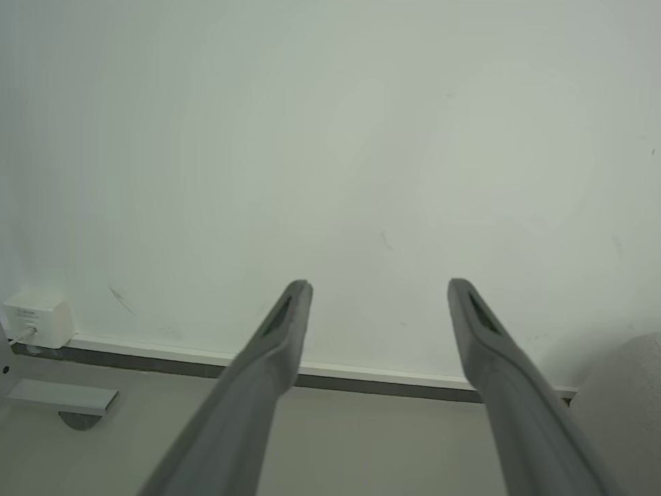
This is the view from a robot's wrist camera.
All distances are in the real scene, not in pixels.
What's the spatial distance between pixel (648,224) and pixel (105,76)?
90.8 centimeters.
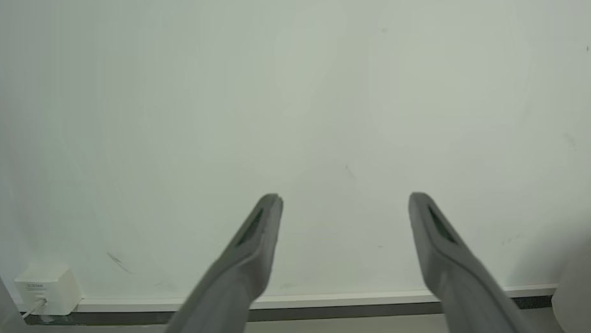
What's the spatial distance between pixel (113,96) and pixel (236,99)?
20.0 centimeters.
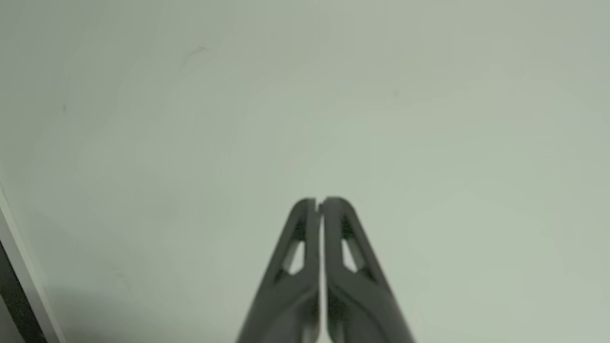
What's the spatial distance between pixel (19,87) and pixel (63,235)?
23.4 centimeters.
